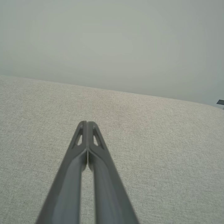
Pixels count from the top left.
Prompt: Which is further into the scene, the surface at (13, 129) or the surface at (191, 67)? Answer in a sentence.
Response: For the surface at (13, 129) versus the surface at (191, 67), the deeper object is the surface at (191, 67).

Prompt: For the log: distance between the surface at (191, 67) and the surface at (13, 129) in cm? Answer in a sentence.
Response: As the crow flies, the surface at (191, 67) to the surface at (13, 129) is 61.1 cm.

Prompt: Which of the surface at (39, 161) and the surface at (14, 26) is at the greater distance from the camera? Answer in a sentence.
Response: Comparing the surface at (39, 161) with the surface at (14, 26), the object at greater depth is the surface at (14, 26).

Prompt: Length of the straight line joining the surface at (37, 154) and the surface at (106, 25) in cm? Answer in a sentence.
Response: The estimated distance from the surface at (106, 25) to the surface at (37, 154) is 48.5 cm.

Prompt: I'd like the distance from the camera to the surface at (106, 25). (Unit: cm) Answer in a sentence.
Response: As far as I can tell, the surface at (106, 25) is 53.1 cm from the camera.

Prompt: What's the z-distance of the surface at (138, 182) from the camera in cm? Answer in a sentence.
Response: Measured from the camera, the surface at (138, 182) is 23.7 cm away.

